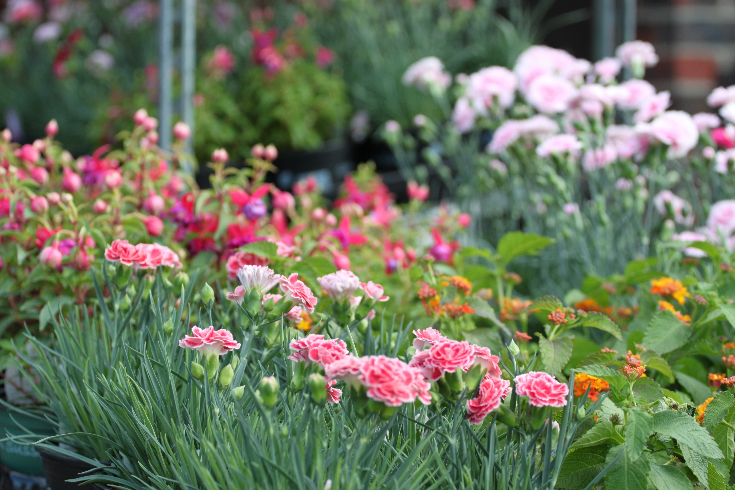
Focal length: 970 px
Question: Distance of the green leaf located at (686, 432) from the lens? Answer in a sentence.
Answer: I'd say 62.3 cm.

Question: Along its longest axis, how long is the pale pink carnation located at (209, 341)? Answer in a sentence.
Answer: It measures roughly 3.8 cm.

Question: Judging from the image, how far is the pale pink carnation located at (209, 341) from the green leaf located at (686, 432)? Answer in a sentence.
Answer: They're about 30.9 cm apart.

